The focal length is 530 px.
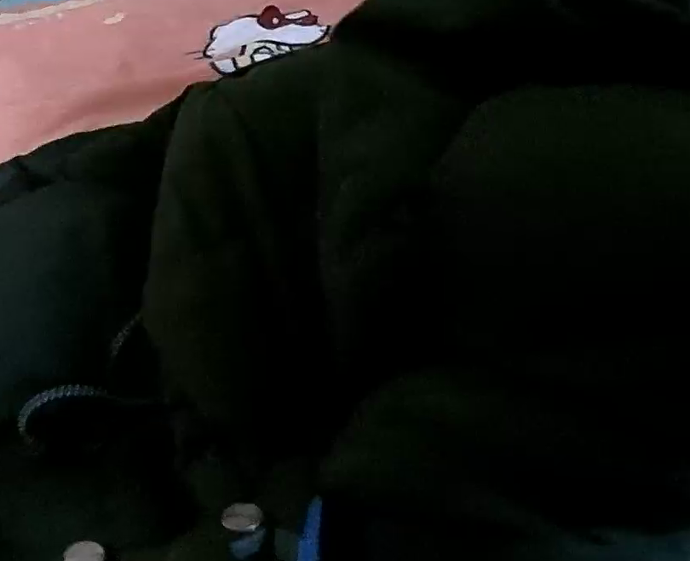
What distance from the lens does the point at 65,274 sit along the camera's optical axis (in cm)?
16.4

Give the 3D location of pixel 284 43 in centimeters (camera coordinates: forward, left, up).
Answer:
(50.0, 6.5, 24.4)

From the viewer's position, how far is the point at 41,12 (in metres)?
0.67

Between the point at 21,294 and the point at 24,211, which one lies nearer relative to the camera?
the point at 21,294

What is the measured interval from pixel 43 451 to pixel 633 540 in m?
0.16

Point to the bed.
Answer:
(79,83)

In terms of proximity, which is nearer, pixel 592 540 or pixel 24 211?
pixel 592 540

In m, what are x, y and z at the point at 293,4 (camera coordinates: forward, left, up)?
(0.596, 0.071, 0.347)

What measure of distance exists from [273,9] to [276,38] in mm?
96

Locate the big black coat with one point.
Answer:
(565, 263)

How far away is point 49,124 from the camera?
384 millimetres

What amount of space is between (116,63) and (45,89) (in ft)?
0.26

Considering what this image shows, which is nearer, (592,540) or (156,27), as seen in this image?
(592,540)

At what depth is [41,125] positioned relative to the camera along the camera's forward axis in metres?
0.38

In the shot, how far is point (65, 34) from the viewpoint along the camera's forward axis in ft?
1.85

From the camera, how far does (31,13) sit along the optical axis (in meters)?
0.67

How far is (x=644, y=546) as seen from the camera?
2.29 inches

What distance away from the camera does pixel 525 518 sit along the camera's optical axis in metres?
0.06

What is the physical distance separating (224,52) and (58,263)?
1.310 ft
